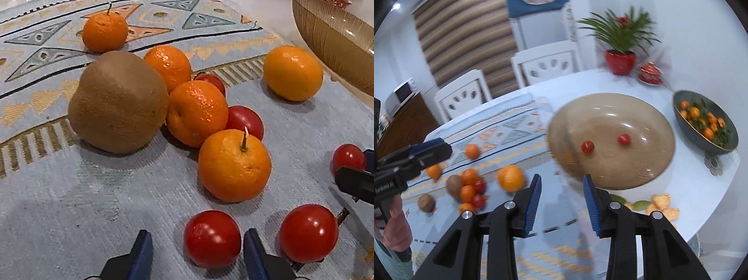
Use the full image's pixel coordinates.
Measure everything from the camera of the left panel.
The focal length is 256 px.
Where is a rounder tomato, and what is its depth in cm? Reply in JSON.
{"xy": [212, 238], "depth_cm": 11.1}
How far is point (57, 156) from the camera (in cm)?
14.6
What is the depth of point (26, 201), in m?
0.12
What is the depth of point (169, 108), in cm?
15.4
